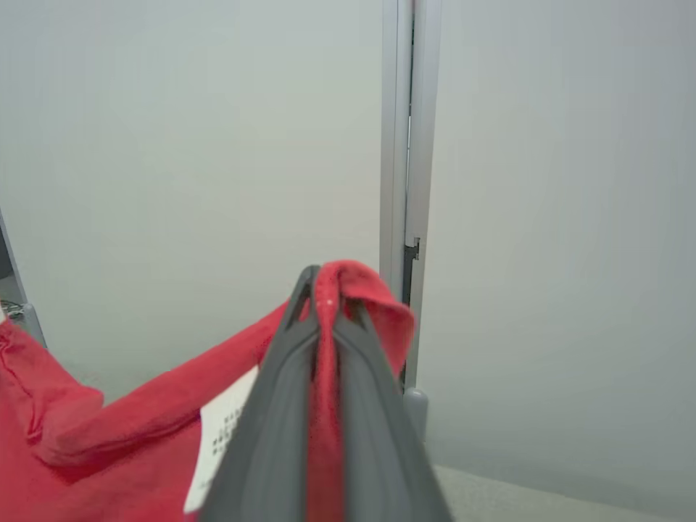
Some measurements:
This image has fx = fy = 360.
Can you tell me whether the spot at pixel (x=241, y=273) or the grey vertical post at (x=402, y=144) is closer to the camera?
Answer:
the grey vertical post at (x=402, y=144)
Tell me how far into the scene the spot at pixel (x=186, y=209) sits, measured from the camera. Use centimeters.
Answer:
64.3 cm
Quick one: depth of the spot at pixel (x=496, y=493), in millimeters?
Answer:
298 mm
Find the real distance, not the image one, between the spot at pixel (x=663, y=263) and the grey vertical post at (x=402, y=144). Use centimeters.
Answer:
36.1 cm
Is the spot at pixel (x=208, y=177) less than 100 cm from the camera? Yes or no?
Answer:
yes
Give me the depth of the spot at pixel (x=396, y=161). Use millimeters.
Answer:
506 mm
